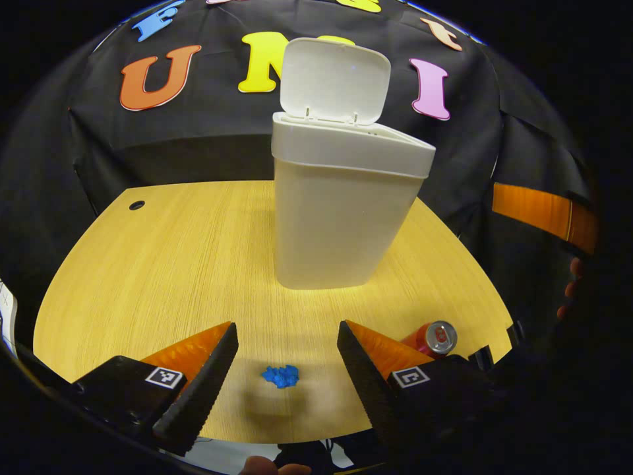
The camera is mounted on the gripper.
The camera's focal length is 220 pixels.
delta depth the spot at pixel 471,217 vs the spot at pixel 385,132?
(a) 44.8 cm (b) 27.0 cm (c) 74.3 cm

a

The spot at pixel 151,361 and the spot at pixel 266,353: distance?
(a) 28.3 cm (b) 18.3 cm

b

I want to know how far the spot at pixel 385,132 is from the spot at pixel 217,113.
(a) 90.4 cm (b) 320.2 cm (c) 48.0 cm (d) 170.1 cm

c

